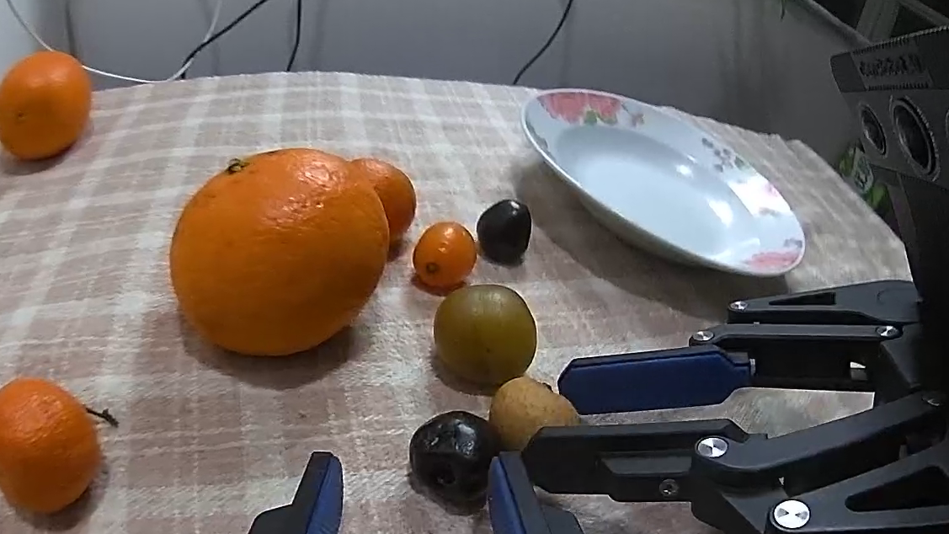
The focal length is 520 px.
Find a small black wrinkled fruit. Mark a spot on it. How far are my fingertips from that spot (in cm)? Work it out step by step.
Where the fingertips would meet: pixel (415, 470), depth ~ 13.1 cm
Small black wrinkled fruit: pixel (451, 452), depth ~ 13.4 cm
Forward = object depth - fingertip depth = 13.4 - 13.1 = 0.3 cm
Right of the fingertips ~ 0.9 cm
Down from the fingertips ~ -0.4 cm
Total distance = sqrt(forward**2 + right**2 + down**2) = sqrt(0.3**2 + 0.9**2 + (-0.4)**2) = 1.0 cm
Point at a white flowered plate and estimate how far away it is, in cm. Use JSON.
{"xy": [662, 183], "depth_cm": 29.3}
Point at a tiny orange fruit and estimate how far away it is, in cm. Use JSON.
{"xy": [35, 437], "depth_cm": 10.4}
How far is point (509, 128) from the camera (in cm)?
32.1
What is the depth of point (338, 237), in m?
0.145
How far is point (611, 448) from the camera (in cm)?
11.8
